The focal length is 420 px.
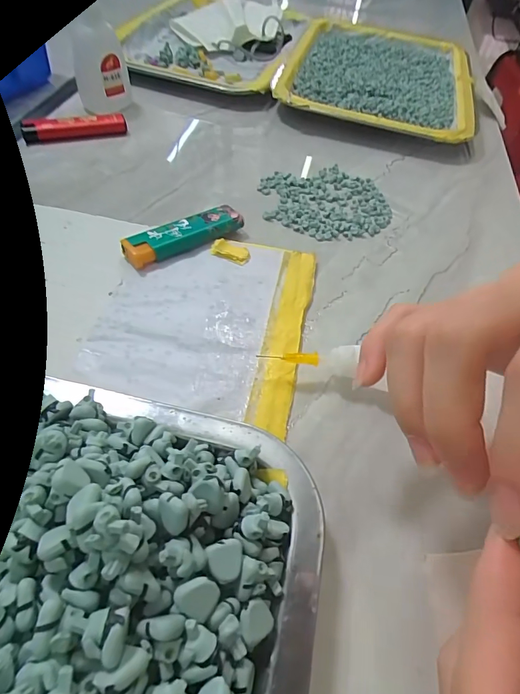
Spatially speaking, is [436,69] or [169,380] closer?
[169,380]

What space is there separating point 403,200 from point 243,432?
0.244 metres

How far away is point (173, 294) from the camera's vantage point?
0.242 meters

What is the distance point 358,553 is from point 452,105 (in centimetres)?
43.7

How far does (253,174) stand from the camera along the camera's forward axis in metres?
0.327

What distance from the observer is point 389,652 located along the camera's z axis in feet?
0.490

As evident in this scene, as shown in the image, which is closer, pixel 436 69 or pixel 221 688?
pixel 221 688

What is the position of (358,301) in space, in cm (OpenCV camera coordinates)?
(6.0, -2.8, 25.8)

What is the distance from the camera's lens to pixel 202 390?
0.204m

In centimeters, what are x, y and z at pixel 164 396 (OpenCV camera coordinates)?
(-4.6, 2.4, 20.2)

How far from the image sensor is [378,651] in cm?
14.9

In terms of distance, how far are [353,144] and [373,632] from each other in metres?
0.361

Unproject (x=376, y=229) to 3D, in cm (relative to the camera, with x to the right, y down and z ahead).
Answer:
(8.3, -8.4, 29.9)

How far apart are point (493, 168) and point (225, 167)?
0.239m

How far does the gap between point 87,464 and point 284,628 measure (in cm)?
8.3

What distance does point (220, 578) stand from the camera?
12.8 centimetres

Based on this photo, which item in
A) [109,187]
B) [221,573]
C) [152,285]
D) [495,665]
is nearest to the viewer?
[495,665]

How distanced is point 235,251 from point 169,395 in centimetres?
10.8

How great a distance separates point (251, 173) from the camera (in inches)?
12.97

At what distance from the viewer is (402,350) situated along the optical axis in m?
0.139

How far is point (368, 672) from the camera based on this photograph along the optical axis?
0.477 feet

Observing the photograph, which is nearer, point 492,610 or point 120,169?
point 492,610

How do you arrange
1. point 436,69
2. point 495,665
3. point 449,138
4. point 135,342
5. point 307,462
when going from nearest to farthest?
point 495,665
point 307,462
point 135,342
point 449,138
point 436,69
